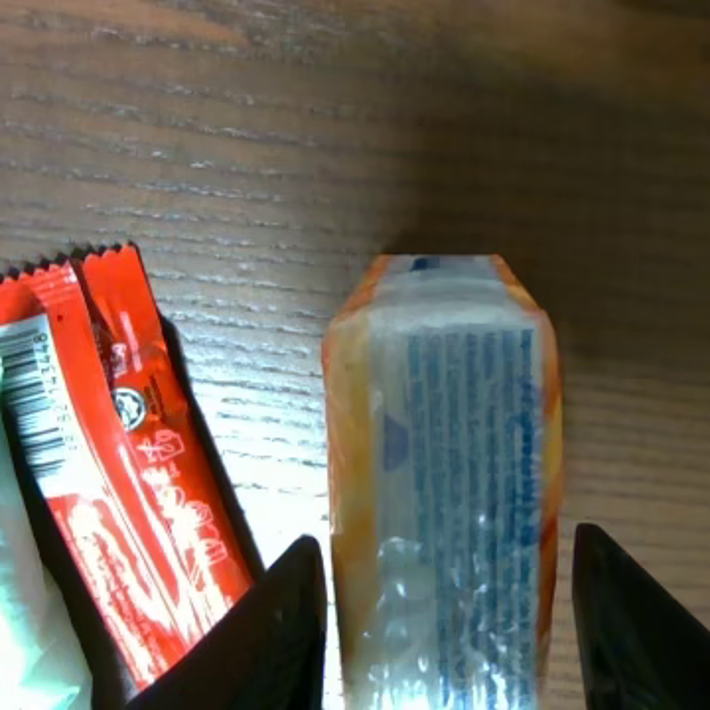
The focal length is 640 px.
What distance is the small orange-edged packet at x=109, y=442 from the camera at?
Depth: 11.7cm.
How far across, left or right, is the small orange-edged packet at x=109, y=442 from the jaws?
Roughly 5.9cm left.
